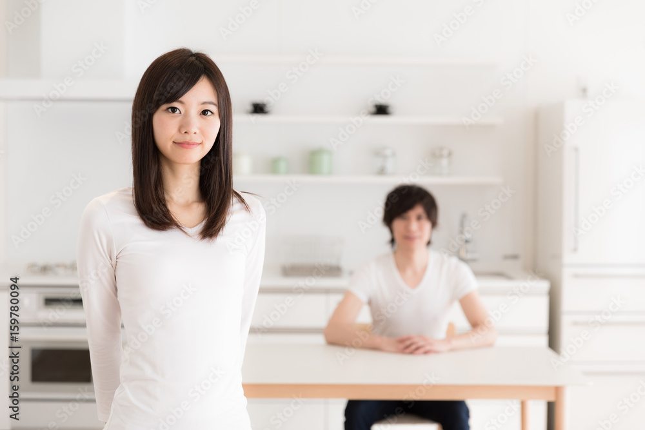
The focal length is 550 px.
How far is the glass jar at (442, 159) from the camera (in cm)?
353.9
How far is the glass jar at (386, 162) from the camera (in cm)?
352.0
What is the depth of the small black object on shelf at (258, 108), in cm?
340.8
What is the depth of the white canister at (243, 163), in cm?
342.0
